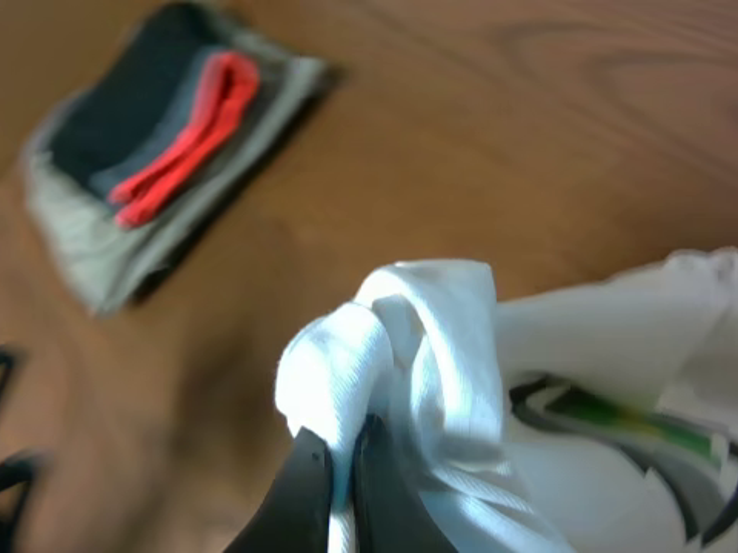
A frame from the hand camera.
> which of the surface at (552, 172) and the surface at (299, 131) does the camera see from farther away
surface at (299, 131)
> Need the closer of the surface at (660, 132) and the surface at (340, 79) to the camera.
surface at (660, 132)
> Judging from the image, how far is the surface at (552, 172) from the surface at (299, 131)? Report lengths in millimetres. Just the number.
242
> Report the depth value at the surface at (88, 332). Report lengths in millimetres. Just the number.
494
